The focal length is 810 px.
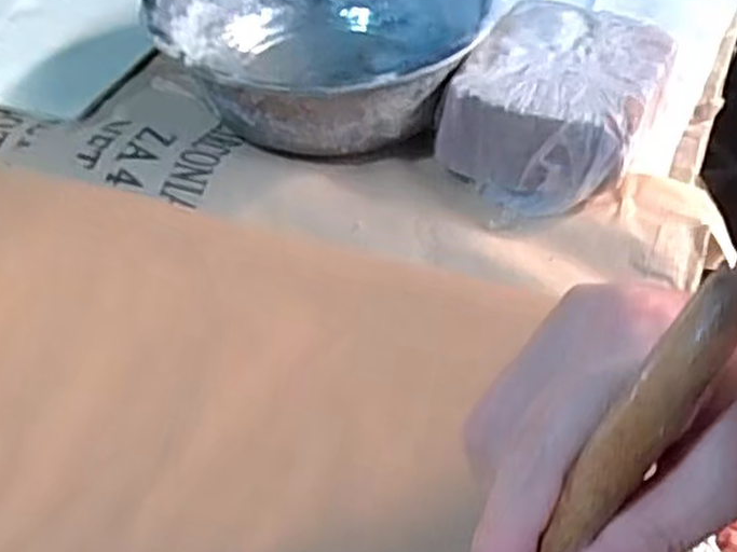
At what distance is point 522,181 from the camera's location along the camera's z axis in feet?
1.608

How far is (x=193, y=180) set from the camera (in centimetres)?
52.9

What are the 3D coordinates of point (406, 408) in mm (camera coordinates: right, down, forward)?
(18, 61, 369)

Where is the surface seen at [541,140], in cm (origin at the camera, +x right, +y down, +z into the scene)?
(10.0, -7.6, 46.7)

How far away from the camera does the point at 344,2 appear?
65.5cm

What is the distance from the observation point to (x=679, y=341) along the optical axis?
0.163 metres

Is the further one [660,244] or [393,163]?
[393,163]

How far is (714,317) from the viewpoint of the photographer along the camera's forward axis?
162 mm

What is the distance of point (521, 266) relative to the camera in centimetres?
45.9

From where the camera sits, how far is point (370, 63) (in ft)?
2.008

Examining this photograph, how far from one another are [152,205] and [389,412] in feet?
0.651

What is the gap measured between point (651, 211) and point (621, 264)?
1.77 inches

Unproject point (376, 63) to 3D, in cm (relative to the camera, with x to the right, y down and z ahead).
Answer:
(0.8, -15.2, 61.0)

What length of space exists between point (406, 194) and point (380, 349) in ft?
0.458

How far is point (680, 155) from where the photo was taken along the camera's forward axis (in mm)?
527

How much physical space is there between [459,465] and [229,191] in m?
0.255

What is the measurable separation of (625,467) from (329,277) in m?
0.281

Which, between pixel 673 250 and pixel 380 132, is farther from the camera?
pixel 380 132

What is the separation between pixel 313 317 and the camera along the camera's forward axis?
16.13 inches

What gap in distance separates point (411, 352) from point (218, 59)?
1.025ft

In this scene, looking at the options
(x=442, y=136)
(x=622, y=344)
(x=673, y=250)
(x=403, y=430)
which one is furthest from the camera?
(x=442, y=136)

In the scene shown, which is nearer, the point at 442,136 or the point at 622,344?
the point at 622,344

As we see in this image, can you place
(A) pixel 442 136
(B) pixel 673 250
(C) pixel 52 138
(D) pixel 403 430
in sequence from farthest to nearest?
(C) pixel 52 138
(A) pixel 442 136
(B) pixel 673 250
(D) pixel 403 430
